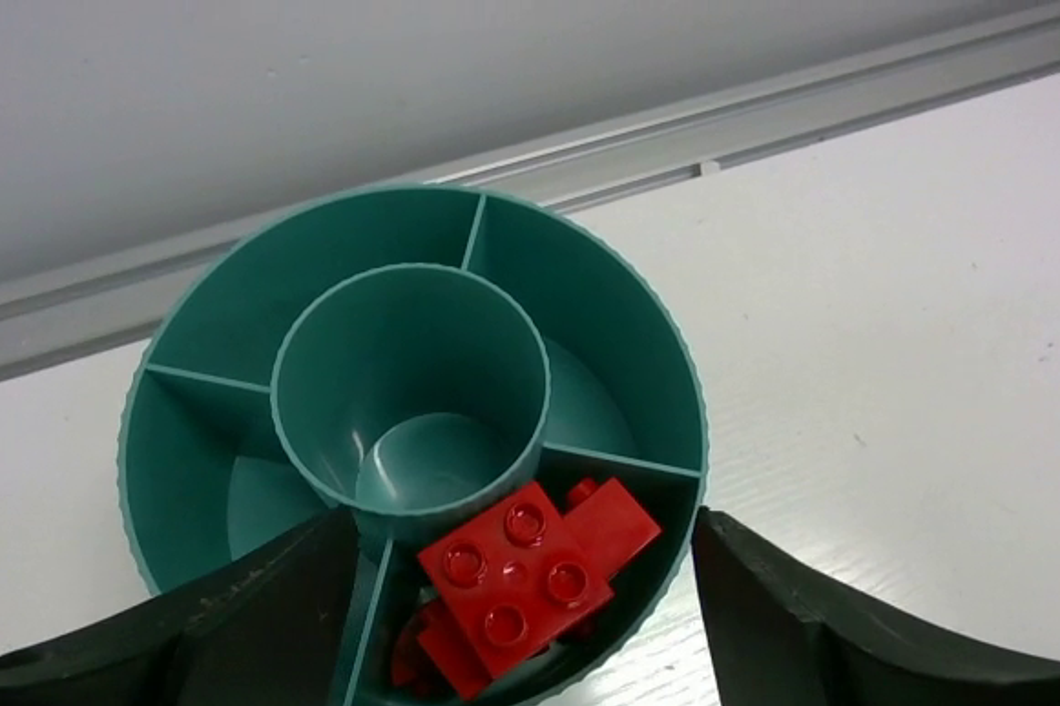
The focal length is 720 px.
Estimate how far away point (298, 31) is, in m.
0.278
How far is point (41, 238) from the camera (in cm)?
30.7
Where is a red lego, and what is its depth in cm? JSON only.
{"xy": [517, 582], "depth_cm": 15.4}
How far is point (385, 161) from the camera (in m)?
0.349
